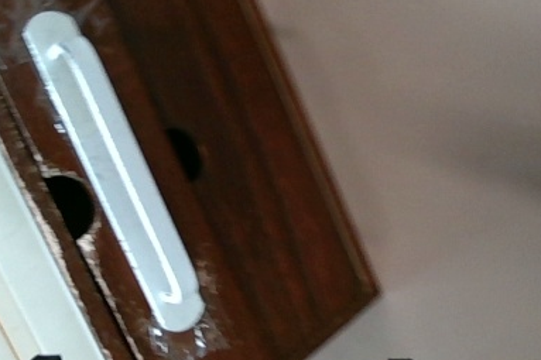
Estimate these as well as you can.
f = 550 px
### If only the long white bar handle can be moved, which way, left or right, should it go in the camera image to line up with the gripper?
right

### Suppose a toy car drives from the long white bar handle straight to the photo's right side. Does it have to cross the middle of the photo?
yes

